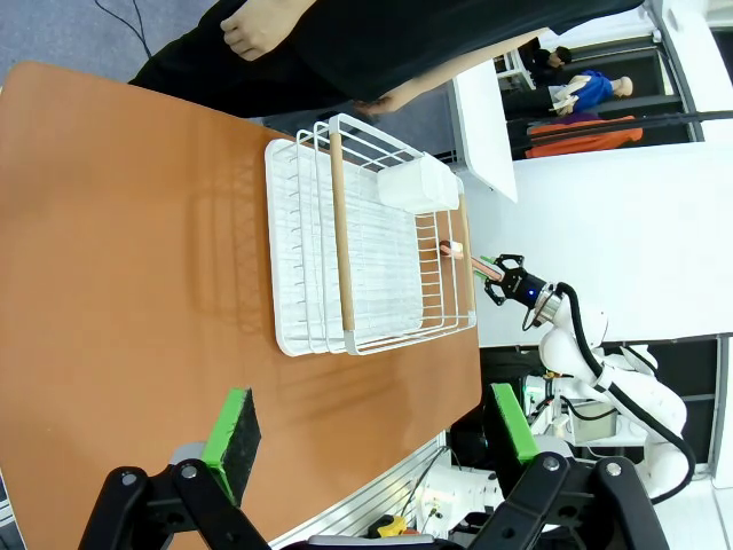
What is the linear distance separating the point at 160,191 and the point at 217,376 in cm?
22.6

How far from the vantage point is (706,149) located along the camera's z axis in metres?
1.428

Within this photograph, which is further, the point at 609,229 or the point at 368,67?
the point at 609,229

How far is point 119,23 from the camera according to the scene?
1104mm

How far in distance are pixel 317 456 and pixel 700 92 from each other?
3.272 meters

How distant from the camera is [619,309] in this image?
5.510ft

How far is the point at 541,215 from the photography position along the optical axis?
1869 millimetres

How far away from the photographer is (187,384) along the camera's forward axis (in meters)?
0.430

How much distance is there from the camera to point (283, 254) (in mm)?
577

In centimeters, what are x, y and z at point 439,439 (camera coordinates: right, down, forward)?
(20.6, 44.7, 110.5)

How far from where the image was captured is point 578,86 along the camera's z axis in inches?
90.80

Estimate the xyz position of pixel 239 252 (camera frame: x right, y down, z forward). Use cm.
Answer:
(-16.3, -3.7, 52.1)

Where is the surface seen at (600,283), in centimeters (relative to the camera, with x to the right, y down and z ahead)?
(109.5, 1.1, 172.9)

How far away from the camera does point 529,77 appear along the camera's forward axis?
8.261 ft

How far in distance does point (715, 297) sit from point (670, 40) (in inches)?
83.15

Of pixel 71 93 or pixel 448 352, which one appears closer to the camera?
pixel 71 93

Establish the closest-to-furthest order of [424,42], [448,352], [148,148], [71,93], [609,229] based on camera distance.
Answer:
[71,93] → [148,148] → [424,42] → [448,352] → [609,229]

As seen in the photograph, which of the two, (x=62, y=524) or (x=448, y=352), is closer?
(x=62, y=524)

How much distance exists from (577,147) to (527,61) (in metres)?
1.221

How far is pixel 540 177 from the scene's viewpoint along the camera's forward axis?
1875 millimetres

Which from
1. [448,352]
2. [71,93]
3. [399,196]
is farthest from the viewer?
[448,352]

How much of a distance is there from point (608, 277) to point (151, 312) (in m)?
1.883

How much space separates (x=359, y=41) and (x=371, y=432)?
0.651 metres
